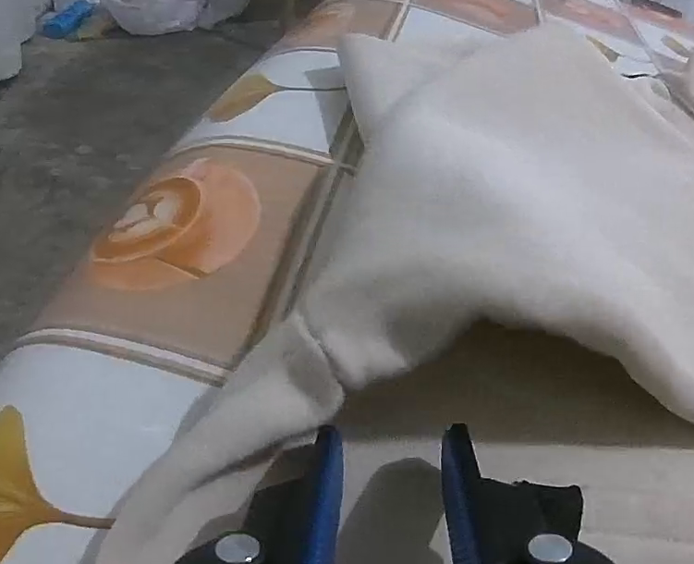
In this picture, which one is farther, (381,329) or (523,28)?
(523,28)

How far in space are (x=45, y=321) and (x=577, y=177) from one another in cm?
17.4

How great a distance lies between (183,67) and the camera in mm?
1240

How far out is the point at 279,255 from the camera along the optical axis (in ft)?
0.557

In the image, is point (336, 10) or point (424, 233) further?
point (336, 10)

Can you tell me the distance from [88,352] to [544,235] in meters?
0.124

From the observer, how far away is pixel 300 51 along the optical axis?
272mm

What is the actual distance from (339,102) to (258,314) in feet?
0.396

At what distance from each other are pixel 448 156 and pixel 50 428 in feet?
0.428

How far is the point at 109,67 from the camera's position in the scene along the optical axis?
1225 mm

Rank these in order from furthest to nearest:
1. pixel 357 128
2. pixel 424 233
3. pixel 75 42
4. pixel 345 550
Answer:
pixel 75 42 → pixel 357 128 → pixel 424 233 → pixel 345 550

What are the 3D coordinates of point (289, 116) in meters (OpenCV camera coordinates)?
(-0.024, -0.068, 0.225)

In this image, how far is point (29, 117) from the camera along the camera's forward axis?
106.7 centimetres

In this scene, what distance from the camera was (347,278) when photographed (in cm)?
12.8

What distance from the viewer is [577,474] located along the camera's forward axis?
0.409ft

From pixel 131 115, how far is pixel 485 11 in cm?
92.0

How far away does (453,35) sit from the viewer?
316 mm

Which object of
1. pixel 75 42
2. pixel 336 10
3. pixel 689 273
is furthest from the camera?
pixel 75 42

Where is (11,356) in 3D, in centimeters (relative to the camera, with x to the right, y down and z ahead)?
(-9.7, 2.0, 14.2)

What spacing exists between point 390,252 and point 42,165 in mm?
1042

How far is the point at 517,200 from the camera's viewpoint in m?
0.150

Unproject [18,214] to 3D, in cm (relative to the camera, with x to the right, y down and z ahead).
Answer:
(-57.2, -12.0, 86.7)
